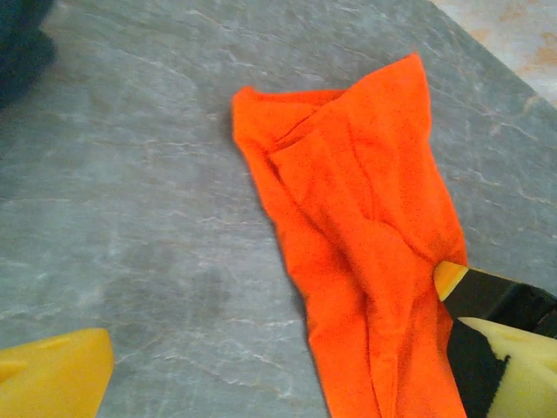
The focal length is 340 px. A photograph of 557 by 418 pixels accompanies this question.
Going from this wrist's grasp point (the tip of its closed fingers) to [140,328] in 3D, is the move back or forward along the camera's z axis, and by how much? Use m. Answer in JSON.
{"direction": "forward", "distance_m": 0.136}

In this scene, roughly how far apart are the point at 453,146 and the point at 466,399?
0.313 m

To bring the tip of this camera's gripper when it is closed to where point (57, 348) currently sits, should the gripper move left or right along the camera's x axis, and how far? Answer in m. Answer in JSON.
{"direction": "left", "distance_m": 0.051}

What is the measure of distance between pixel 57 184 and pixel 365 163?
0.231 m

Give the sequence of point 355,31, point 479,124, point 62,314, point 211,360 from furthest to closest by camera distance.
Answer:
1. point 479,124
2. point 355,31
3. point 211,360
4. point 62,314

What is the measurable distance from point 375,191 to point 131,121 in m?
0.197

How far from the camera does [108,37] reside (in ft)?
0.810

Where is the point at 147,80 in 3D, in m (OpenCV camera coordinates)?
(-0.094, -0.096, 0.252)

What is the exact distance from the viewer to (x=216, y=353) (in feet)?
0.800

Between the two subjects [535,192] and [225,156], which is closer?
[225,156]

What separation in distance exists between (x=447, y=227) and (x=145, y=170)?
10.34 inches

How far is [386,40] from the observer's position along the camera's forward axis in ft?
1.099

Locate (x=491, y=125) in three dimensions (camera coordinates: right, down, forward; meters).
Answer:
(0.236, -0.091, 0.369)

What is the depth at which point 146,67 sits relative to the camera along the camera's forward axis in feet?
0.831

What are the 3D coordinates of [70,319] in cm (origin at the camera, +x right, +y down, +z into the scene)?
(-13.0, 7.0, 21.7)

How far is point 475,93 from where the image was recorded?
0.367 metres

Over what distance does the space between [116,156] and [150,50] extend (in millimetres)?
86

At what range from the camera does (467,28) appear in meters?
0.376

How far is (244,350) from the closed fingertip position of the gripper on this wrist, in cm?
17.3

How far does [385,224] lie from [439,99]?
6.21 inches

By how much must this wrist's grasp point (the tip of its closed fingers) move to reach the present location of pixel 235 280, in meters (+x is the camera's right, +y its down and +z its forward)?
(-0.030, 0.018, 0.161)

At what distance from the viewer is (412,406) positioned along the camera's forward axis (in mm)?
282

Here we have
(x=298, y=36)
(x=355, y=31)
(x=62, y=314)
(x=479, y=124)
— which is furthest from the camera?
(x=479, y=124)

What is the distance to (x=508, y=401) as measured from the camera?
7.1 centimetres

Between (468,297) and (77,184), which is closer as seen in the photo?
(77,184)

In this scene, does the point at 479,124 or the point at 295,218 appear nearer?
the point at 295,218

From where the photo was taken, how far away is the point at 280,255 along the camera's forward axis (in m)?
0.269
